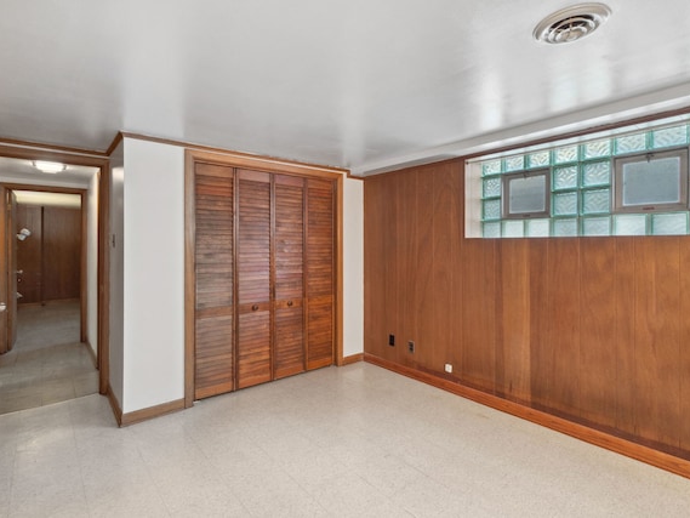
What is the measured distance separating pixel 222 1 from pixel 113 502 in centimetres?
248

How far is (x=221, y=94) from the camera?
2.17 meters

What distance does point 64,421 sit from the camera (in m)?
2.99

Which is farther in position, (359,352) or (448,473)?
(359,352)

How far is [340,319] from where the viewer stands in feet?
14.3

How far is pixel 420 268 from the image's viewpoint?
3924 millimetres

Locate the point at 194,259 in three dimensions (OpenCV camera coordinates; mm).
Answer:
(-1302, 0, 3272)

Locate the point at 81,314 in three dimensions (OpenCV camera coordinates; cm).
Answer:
(-380, 81, 546)

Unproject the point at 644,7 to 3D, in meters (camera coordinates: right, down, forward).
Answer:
(1.10, -0.92, 1.38)

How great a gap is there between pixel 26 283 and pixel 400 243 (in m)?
8.82

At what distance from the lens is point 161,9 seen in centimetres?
139

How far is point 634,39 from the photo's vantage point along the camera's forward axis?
62.8 inches

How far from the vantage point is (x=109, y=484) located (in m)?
2.21

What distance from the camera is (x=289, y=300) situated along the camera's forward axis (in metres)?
3.99

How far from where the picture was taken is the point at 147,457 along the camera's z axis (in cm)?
248

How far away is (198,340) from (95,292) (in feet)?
6.69

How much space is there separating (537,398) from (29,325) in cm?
772

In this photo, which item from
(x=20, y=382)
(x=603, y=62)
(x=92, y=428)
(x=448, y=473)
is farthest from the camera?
(x=20, y=382)

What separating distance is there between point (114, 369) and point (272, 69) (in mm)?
2851

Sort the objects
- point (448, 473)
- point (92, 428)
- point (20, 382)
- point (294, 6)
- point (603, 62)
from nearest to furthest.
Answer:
point (294, 6), point (603, 62), point (448, 473), point (92, 428), point (20, 382)

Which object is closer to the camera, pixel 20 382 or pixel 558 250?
pixel 558 250

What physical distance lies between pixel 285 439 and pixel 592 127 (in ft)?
10.1

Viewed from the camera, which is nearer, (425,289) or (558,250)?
(558,250)
